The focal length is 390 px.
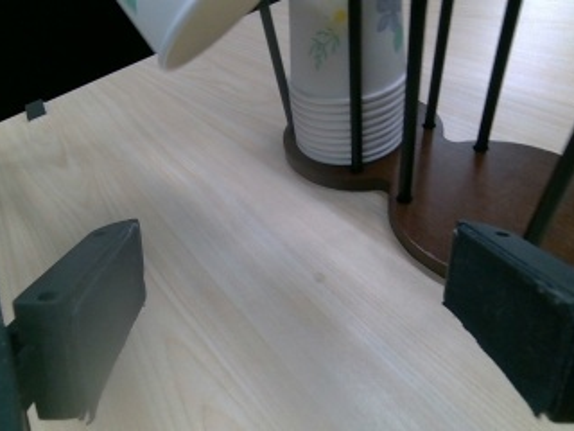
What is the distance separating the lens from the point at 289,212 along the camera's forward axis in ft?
0.790

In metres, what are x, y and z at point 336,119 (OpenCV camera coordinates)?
(0.028, -0.055, 0.224)

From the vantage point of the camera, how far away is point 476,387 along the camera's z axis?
156 mm

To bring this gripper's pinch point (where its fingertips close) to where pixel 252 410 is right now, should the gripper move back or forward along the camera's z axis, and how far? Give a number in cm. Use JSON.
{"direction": "forward", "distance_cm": 4.7}

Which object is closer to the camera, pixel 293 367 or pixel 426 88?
pixel 293 367

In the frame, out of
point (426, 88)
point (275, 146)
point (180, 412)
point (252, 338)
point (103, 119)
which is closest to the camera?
point (180, 412)

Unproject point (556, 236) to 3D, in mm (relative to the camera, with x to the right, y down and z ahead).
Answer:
(125, 10, 189)

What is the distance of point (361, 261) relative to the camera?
207 mm

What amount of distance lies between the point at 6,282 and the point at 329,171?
214 mm

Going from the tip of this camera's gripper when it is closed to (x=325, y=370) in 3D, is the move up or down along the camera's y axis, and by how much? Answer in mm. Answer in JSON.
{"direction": "down", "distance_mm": 60}

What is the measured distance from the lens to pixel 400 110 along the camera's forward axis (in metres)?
0.236

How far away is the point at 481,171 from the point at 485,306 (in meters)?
0.175

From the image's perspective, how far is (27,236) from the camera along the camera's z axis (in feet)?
0.858

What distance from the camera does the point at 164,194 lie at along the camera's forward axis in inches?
10.71

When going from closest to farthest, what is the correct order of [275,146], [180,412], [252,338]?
[180,412] → [252,338] → [275,146]

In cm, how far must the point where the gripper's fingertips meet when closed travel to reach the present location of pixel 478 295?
5.2

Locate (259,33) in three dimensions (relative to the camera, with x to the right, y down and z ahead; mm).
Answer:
(-35, -224, 477)

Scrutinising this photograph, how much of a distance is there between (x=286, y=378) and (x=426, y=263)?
8.7 centimetres

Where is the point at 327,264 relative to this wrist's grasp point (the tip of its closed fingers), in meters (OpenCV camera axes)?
(0.020, 0.020, 0.096)

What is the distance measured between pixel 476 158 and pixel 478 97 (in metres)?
0.093

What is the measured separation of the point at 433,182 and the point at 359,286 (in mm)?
77

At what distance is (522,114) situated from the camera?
0.279m

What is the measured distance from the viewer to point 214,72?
1.353ft

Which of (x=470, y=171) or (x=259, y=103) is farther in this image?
(x=259, y=103)

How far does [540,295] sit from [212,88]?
371 mm

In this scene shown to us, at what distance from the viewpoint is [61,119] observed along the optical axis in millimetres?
392

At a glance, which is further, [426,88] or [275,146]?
[426,88]
